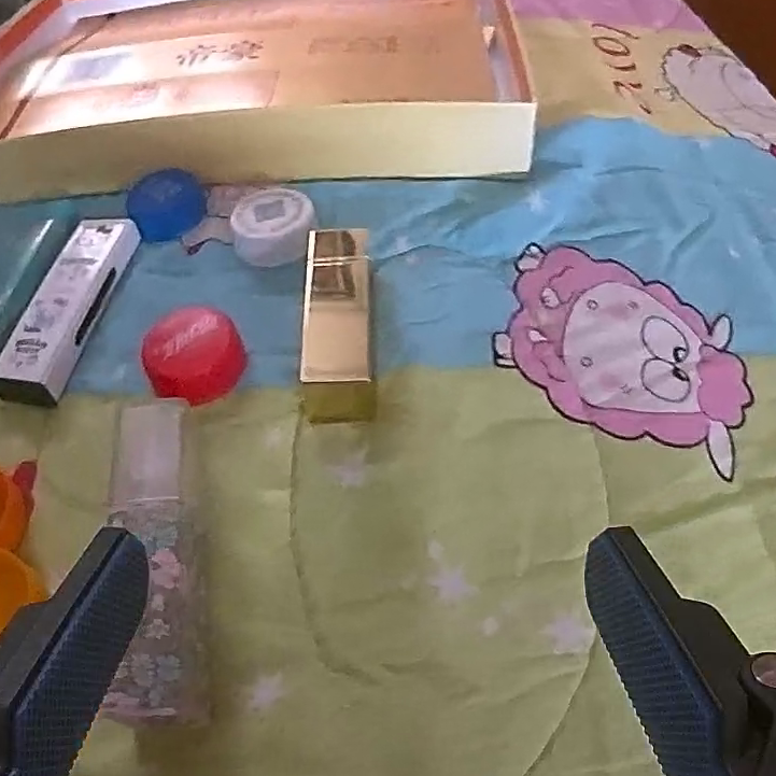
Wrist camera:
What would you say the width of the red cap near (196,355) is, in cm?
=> Looks like 2.9cm.
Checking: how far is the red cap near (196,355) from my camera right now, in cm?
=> 18.3cm or so.
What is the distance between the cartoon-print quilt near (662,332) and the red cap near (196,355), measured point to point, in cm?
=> About 14.0cm.
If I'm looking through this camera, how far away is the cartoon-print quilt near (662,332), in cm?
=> Roughly 19.3cm.
